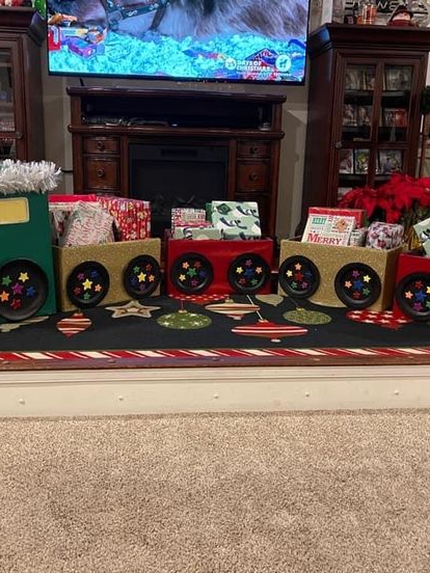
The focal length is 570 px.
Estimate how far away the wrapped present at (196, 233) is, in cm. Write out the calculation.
Endpoints: (170, 232), (221, 232)
Real size: about 18.9 cm
Size in the image = 221 - 170 = 51 px
Depth = focal length * real size / size in the image = 570 * 18.9 / 51 = 211.2 cm
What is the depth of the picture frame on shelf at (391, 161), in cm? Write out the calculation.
Endpoints: (377, 160), (402, 160)
Real size: about 16.0 cm
Size in the image = 402 - 377 = 25 px
Depth = focal length * real size / size in the image = 570 * 16.0 / 25 = 364.8 cm
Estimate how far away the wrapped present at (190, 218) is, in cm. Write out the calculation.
Endpoints: (170, 217), (206, 217)
Real size: about 13.8 cm
Size in the image = 206 - 170 = 36 px
Depth = focal length * real size / size in the image = 570 * 13.8 / 36 = 218.5 cm
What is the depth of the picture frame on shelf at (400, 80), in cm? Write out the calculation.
Endpoints: (384, 78), (412, 78)
Real size: about 16.7 cm
Size in the image = 412 - 384 = 28 px
Depth = focal length * real size / size in the image = 570 * 16.7 / 28 = 340.0 cm
